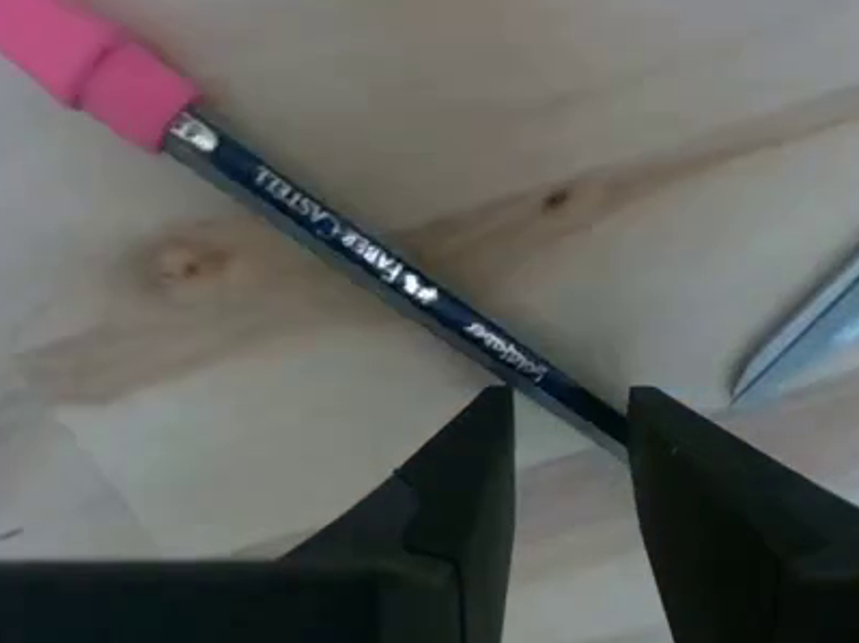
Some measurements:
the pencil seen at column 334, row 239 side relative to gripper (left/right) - left
